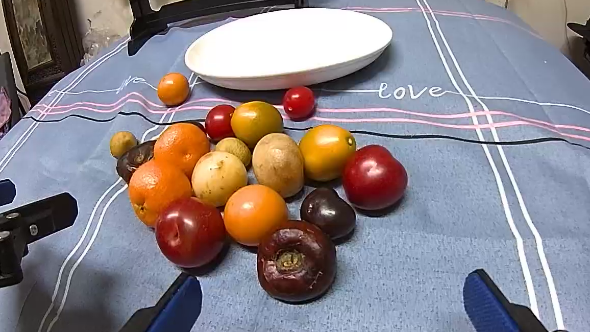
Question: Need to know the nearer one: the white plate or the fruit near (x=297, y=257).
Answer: the fruit

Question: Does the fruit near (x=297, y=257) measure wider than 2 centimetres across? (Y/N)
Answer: Y

